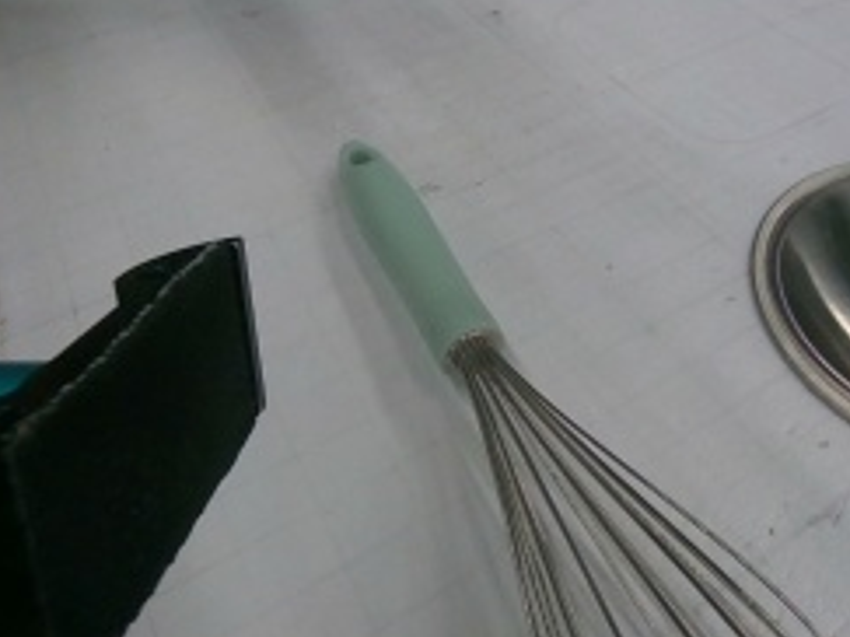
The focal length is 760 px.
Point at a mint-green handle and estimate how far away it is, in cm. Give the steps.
Location: (397, 229)
Opposite edges: (382, 261), (436, 229)
Size in pixels = sqrt((436 - 382)**2 + (261 - 229)**2) = 63 px
Actual size ~ 2.2 cm
Distance from the camera = focal length * actual size / size in pixels = 760 * 2.2 / 63 = 26.5 cm
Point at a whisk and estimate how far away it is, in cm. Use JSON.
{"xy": [634, 582], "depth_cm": 19.7}
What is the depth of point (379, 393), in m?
0.240
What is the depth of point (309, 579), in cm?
19.9
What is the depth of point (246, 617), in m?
0.193
